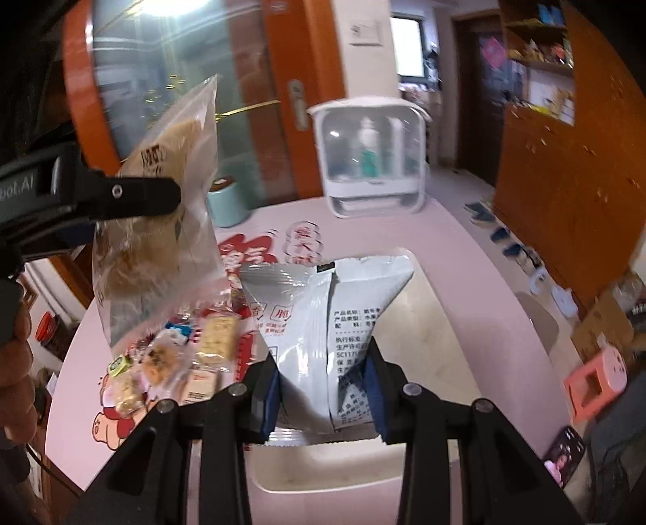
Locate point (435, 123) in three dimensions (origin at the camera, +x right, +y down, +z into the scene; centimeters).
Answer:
(138.7, -192.4, 240.8)

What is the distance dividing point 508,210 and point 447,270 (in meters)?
1.814

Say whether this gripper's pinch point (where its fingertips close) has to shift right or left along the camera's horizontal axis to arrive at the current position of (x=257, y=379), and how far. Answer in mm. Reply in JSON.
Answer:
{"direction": "left", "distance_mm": 26}

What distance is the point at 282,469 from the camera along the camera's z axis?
0.240 m

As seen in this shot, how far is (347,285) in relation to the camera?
109mm

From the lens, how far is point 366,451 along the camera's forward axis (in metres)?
0.248

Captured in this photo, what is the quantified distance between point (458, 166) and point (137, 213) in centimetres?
349.8

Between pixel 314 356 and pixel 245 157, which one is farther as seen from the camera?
pixel 245 157

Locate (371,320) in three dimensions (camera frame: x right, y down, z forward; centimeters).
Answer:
(2.0, 1.7, 9.9)

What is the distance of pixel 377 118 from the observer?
0.482 metres

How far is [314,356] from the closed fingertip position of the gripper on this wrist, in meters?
0.037

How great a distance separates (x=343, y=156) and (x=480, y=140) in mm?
2796

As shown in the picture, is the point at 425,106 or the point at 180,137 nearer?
the point at 180,137

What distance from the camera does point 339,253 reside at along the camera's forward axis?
1.748 feet

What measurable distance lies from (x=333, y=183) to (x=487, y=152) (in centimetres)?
275.4

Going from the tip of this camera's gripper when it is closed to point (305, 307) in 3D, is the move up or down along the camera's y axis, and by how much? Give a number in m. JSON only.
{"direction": "up", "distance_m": 0.024}

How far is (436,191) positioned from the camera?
2.221m

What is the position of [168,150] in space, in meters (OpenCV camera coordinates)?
(-0.082, -0.068, 0.099)

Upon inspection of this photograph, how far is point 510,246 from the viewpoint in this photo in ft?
4.803

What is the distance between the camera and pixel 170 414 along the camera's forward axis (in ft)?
0.192

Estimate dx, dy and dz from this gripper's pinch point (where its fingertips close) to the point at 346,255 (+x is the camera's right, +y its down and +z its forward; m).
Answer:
(0.047, -0.084, 0.395)

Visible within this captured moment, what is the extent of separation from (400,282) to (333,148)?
0.500 meters

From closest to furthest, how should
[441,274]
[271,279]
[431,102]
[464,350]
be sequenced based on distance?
[271,279] → [464,350] → [441,274] → [431,102]

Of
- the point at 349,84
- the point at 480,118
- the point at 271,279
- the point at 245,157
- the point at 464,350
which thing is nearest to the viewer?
the point at 271,279

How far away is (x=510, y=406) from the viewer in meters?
0.242

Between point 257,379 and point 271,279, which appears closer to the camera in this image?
point 257,379

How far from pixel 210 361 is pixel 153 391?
14.3 centimetres
